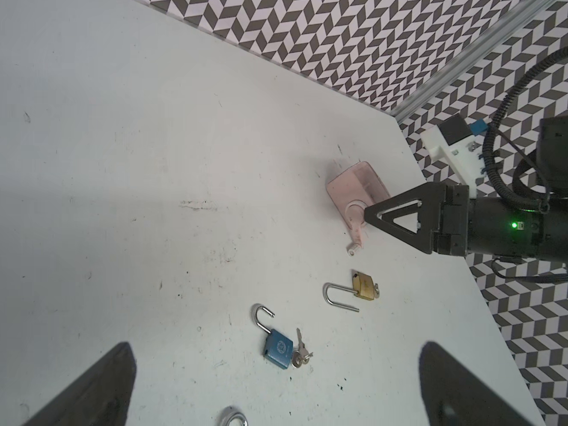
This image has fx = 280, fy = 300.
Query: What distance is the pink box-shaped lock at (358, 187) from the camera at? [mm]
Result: 404
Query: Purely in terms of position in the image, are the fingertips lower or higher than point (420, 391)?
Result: higher
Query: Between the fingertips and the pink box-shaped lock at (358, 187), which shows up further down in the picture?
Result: the fingertips
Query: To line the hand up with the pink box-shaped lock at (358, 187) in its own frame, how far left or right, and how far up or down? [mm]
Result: right 125, down 85
